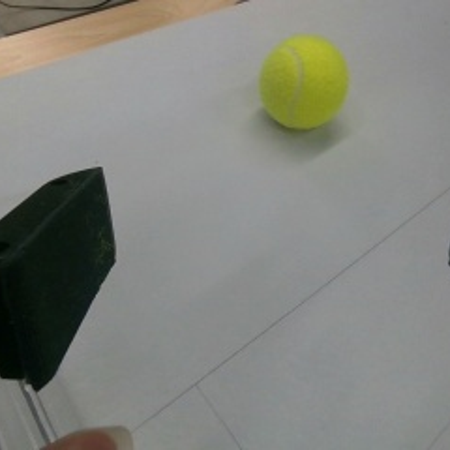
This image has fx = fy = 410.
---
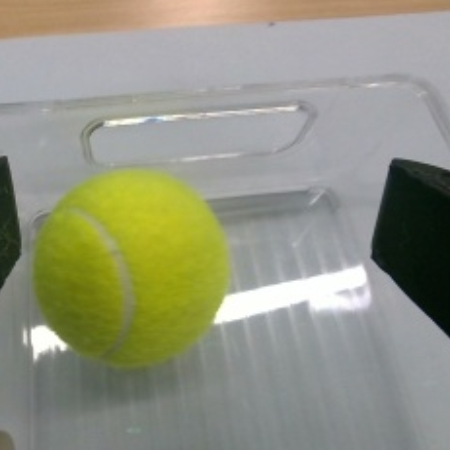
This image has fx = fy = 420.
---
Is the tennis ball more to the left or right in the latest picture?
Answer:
left
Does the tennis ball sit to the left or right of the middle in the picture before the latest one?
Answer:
right
